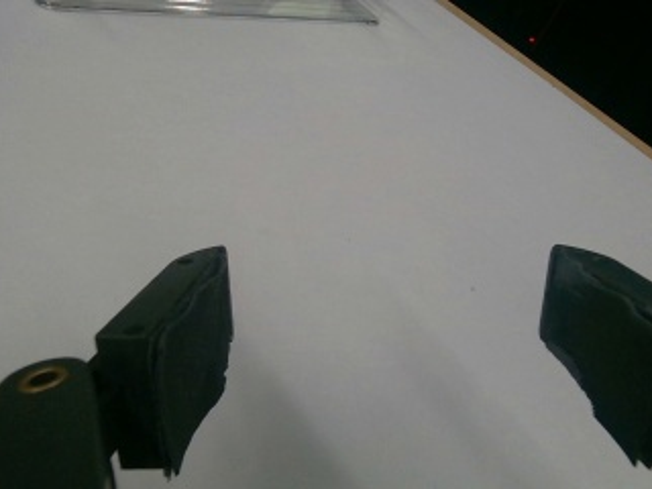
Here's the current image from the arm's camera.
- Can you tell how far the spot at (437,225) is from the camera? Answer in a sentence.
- From the viewpoint of this photo, the spot at (437,225) is 8.6in away.
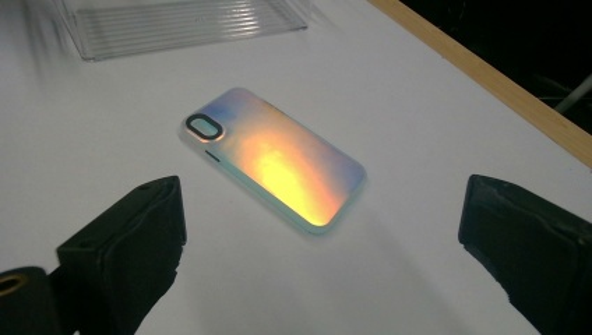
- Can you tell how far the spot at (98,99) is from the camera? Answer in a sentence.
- From the viewpoint of this photo, the spot at (98,99) is 10.2in away.
